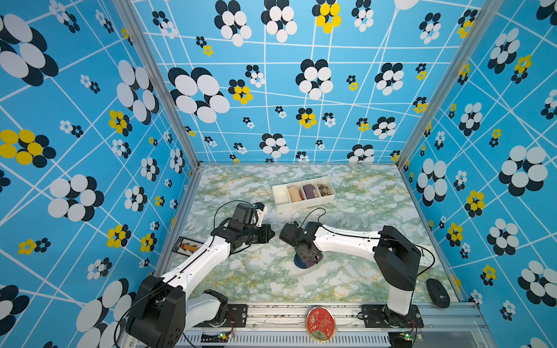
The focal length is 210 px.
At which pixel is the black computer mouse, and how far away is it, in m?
(437, 293), 0.776 m
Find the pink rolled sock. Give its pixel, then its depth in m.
(295, 195), 1.017 m
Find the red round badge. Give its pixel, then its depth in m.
(321, 324), 0.706 m
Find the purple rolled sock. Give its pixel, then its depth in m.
(308, 189), 1.048 m
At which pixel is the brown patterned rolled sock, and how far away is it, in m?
(323, 188), 1.049 m
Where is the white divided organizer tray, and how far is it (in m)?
(293, 193), 1.022 m
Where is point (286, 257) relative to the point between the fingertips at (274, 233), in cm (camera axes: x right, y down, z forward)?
4.7, 10.9, 5.0
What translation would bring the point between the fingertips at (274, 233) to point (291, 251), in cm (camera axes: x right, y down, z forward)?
7.1, 8.9, 6.3
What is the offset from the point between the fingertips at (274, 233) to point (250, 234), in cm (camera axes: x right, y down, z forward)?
-7.3, -3.1, -13.2
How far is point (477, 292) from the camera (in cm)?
77.2
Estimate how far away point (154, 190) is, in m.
0.90
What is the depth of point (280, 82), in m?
0.92
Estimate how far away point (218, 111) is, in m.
1.01
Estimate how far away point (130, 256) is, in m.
0.76
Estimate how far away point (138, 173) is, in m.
0.80
